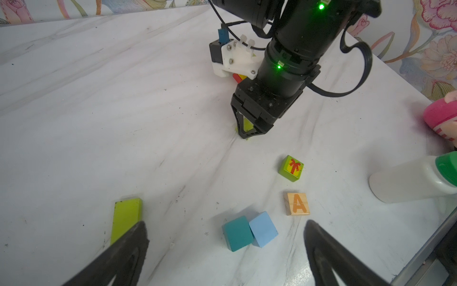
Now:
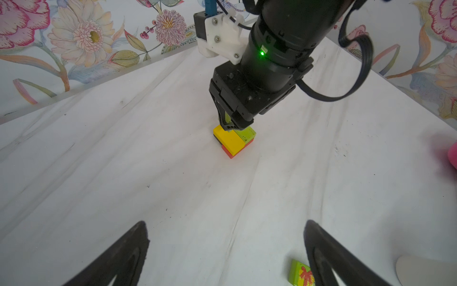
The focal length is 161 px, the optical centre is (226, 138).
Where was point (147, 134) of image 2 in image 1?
[168, 54]
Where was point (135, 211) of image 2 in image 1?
[151, 104]
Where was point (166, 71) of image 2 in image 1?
[190, 16]
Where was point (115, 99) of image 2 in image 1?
[142, 25]
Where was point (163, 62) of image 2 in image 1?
[187, 8]
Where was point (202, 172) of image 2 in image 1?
[214, 89]
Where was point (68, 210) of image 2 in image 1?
[92, 92]
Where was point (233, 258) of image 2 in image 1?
[233, 150]
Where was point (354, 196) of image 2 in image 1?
[341, 129]
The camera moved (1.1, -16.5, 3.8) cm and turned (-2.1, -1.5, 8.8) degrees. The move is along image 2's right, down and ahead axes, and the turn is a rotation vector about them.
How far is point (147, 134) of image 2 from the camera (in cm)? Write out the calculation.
Match in image 1: (168, 54)
Lens distortion: small, but non-square pixels can throw off triangulation
Depth by eye ≈ 33.4 cm
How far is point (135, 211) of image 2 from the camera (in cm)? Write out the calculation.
Match in image 1: (151, 104)
Lens distortion: small, but non-square pixels can throw off triangulation
Depth by eye ≈ 27.0 cm
